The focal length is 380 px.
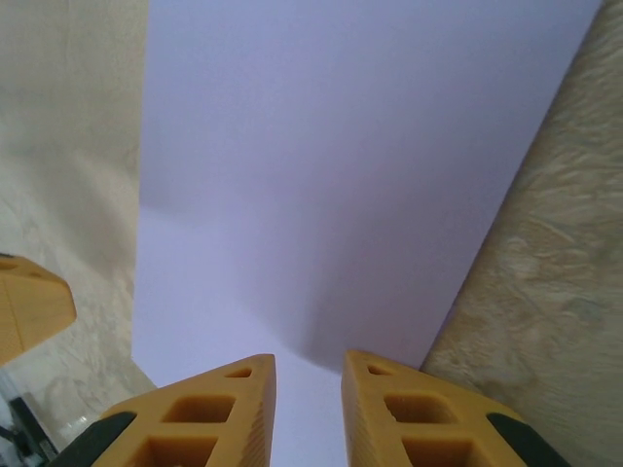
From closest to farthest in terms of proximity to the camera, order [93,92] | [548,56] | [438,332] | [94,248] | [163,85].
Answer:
[548,56]
[438,332]
[163,85]
[93,92]
[94,248]

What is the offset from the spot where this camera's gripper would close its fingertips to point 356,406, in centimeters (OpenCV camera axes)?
(0.8, 0.0, -2.0)

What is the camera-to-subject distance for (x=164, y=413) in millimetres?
64

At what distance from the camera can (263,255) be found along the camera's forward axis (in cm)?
10.3

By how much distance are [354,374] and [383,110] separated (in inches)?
2.08

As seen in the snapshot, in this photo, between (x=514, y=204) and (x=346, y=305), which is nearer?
(x=514, y=204)

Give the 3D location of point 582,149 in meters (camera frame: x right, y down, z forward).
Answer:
(0.039, -0.012, 0.055)

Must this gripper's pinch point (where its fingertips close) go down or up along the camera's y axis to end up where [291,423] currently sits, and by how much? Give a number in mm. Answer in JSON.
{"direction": "down", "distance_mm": 24}

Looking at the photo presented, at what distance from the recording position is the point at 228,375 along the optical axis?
7.9 centimetres

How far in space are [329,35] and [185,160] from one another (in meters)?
0.059

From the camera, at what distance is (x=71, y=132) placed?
158mm

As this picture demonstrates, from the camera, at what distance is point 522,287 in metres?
0.065

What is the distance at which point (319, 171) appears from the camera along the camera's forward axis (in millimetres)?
85

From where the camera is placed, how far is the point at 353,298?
88mm

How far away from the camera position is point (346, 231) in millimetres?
84

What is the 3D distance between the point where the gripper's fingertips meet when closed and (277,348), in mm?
18

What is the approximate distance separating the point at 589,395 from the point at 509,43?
5.8 centimetres

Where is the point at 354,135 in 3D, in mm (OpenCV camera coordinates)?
(9, -19, 77)

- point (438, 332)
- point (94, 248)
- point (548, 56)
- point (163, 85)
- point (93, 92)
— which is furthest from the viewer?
point (94, 248)

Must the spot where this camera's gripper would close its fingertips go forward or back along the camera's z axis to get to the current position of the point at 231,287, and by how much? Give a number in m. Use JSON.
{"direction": "forward", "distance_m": 0.022}

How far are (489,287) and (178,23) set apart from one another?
99 millimetres

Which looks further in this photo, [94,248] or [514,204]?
[94,248]

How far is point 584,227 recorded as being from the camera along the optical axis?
0.187ft

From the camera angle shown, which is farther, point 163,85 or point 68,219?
point 68,219

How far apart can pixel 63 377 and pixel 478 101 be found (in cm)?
31.6

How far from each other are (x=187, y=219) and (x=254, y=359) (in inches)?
2.15

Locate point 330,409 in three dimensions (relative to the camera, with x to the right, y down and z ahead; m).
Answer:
(0.006, 0.048, 0.102)
